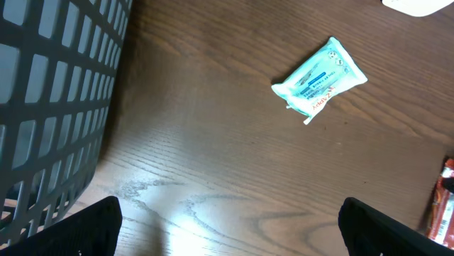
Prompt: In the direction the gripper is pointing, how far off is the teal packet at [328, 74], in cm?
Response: 27.1 cm from the fingertips.

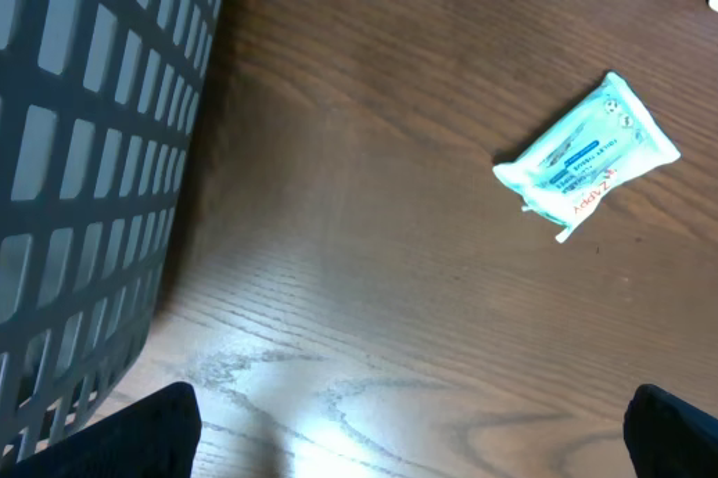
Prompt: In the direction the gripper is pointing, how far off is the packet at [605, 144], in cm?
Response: 27.1 cm from the fingertips.

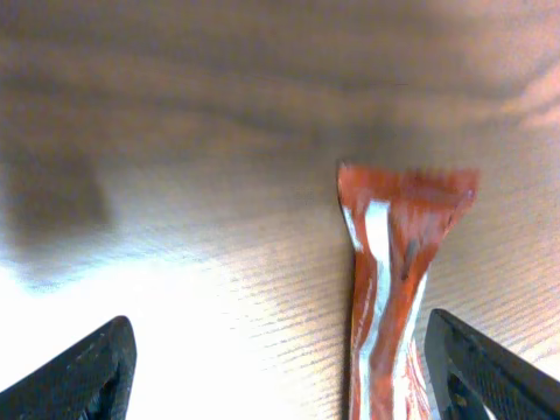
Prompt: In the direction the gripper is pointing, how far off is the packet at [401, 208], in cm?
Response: 8.8 cm from the fingertips.

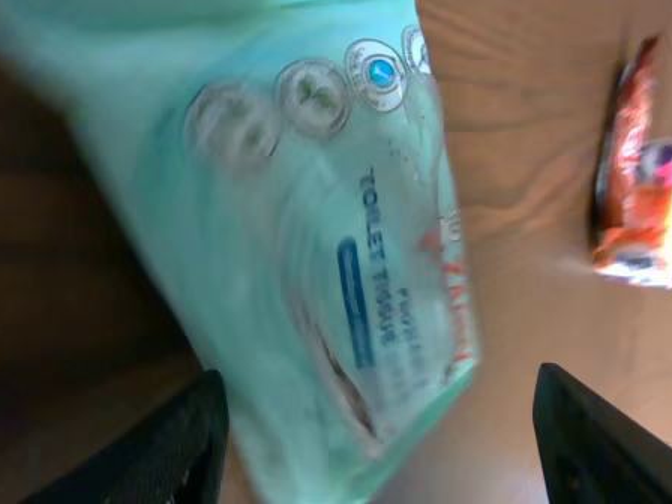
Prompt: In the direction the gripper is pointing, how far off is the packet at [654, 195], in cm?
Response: 28.4 cm from the fingertips.

